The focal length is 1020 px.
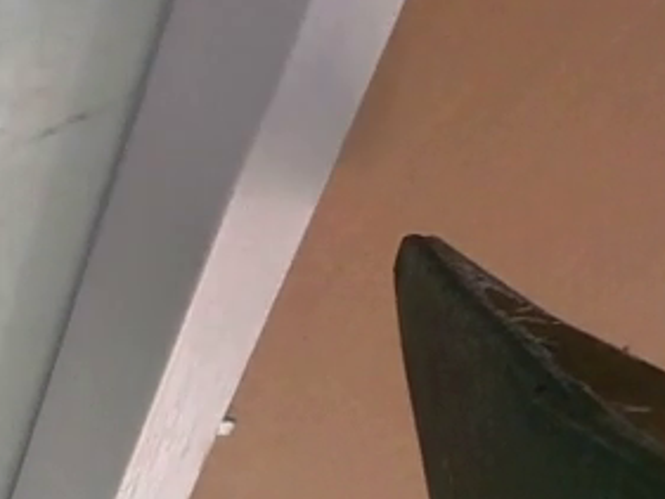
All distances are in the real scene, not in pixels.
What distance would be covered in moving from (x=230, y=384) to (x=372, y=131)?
0.169ft

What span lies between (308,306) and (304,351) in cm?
1.4

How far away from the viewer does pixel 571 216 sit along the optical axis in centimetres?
25.8

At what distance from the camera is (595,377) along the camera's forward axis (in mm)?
96

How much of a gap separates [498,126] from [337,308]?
50mm

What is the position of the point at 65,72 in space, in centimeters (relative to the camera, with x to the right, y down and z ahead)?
(-3.8, -2.5, 14.0)

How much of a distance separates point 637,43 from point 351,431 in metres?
0.111

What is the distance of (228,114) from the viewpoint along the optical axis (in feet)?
0.461

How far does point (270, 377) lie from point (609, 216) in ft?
0.355

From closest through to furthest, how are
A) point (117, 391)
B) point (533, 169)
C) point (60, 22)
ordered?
1. point (60, 22)
2. point (117, 391)
3. point (533, 169)

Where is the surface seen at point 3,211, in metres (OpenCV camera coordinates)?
(-0.050, -0.006, 0.149)

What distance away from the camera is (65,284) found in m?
0.168

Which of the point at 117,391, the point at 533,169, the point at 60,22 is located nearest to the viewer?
the point at 60,22

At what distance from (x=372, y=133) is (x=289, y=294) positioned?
3.7cm

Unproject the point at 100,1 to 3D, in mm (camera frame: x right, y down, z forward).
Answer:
(-32, -34, 136)

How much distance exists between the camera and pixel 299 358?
0.711 ft

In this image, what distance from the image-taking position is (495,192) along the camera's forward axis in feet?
0.750

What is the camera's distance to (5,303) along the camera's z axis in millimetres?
161

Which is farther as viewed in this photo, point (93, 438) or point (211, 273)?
point (93, 438)

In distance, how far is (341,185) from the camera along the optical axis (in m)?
0.189

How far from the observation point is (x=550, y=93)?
0.218 meters

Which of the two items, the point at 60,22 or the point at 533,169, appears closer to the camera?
the point at 60,22
